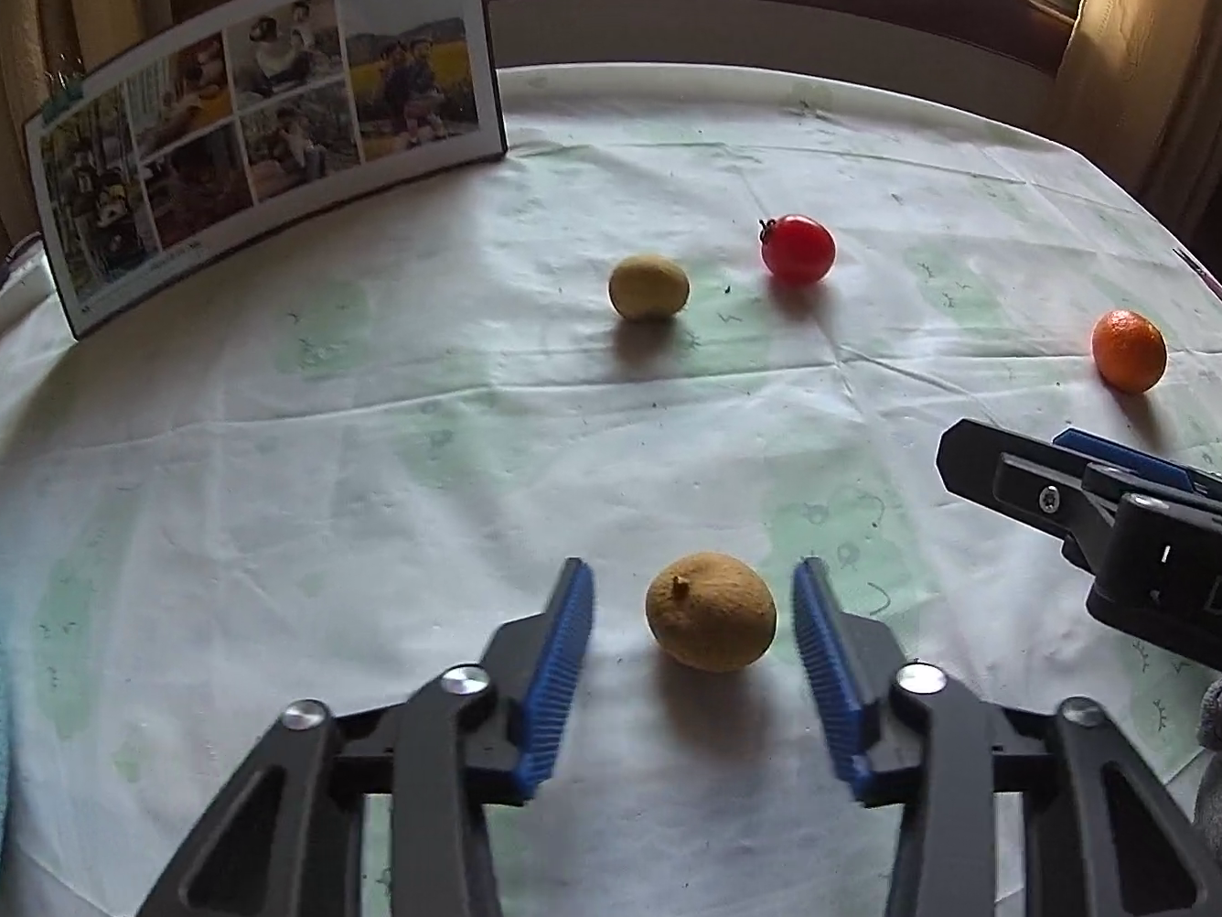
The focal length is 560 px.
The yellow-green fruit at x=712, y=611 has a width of 3 cm.
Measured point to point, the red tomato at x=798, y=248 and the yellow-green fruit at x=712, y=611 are 15 cm apart.
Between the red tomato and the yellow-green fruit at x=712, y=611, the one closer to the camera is the yellow-green fruit.
